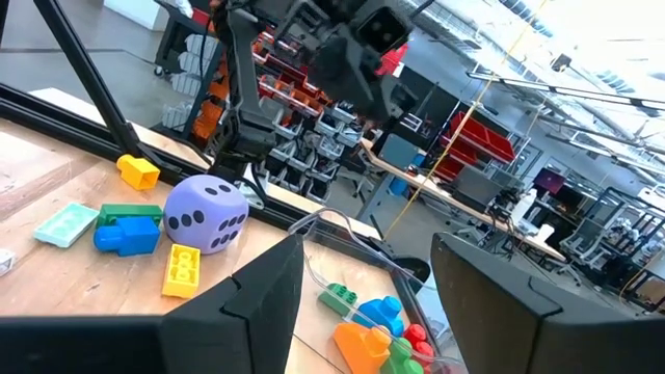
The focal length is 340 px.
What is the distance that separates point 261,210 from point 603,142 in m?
6.030

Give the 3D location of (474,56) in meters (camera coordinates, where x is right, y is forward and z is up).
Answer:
(2.035, 4.826, 1.918)

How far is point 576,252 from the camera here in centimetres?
517.3

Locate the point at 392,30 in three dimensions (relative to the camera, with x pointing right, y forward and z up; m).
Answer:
(0.064, 0.365, 0.173)

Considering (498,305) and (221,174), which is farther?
(221,174)

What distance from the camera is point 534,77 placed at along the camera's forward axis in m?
4.734

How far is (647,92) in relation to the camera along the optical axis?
13.710 ft

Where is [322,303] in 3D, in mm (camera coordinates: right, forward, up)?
(-17, 475, -164)

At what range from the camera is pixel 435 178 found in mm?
2643

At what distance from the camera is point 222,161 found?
55.6 centimetres

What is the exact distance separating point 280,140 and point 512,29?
3969mm

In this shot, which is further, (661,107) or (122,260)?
(661,107)

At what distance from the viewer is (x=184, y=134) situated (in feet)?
8.369

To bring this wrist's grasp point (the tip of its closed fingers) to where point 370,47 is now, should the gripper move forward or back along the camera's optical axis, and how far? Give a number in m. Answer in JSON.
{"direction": "forward", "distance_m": 0.270}

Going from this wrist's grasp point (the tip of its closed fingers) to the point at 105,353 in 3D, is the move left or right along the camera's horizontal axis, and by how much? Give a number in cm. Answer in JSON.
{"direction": "left", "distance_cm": 3.5}

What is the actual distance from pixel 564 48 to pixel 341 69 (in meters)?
5.368

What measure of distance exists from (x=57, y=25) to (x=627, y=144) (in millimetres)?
6435

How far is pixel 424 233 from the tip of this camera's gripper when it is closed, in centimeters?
398.1

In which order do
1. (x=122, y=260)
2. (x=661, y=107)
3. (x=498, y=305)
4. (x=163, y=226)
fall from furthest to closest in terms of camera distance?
(x=661, y=107) > (x=163, y=226) > (x=122, y=260) > (x=498, y=305)

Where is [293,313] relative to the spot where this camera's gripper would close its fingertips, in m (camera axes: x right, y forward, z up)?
(-0.021, -0.020, -0.015)

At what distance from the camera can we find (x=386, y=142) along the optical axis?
224.7 centimetres

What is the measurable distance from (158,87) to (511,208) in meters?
3.560

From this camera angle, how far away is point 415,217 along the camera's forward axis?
4.302 meters

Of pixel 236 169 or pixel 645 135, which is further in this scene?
pixel 645 135

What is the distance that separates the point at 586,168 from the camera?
16.597 ft

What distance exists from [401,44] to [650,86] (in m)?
5.540

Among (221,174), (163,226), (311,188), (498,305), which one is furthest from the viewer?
(311,188)
